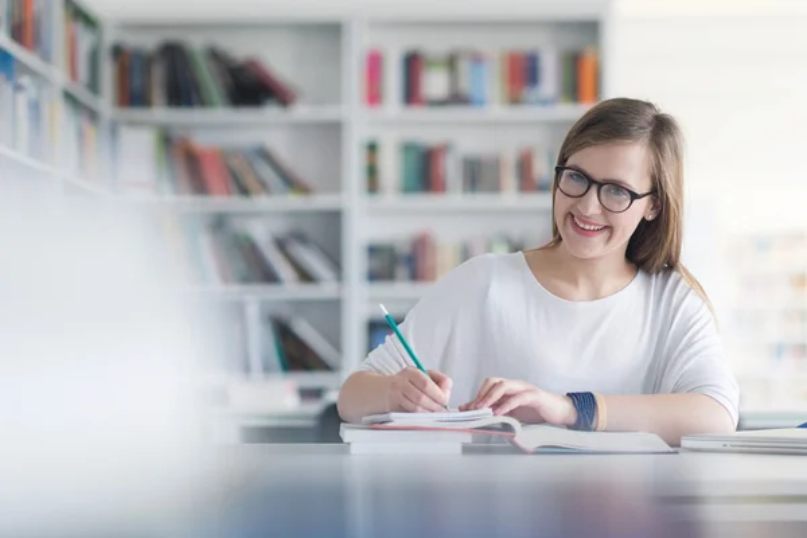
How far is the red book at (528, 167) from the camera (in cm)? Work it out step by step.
Endpoints: (524, 149), (528, 192)
Actual size ≈ 19.0 cm
Size in the image = √((528 - 524)² + (192 - 149)²) = 43 px
Focal length ≈ 1100 px
Distance = focal length × actual size / size in the image = 1100 × 19.0 / 43 = 486.0 cm
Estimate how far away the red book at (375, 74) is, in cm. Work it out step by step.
Endpoints: (375, 49), (372, 106)
Actual size ≈ 25.5 cm
Size in the image = √((375 - 372)² + (106 - 49)²) = 57 px
Distance = focal length × actual size / size in the image = 1100 × 25.5 / 57 = 492.1 cm
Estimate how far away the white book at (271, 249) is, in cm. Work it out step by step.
Endpoints: (248, 220), (292, 283)
Actual size ≈ 33.6 cm
Size in the image = √((292 - 248)² + (283 - 220)²) = 77 px
Distance = focal length × actual size / size in the image = 1100 × 33.6 / 77 = 480.0 cm
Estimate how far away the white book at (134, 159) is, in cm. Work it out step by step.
Endpoints: (136, 126), (136, 192)
Actual size ≈ 29.1 cm
Size in the image = 192 - 126 = 66 px
Distance = focal length × actual size / size in the image = 1100 × 29.1 / 66 = 485.0 cm
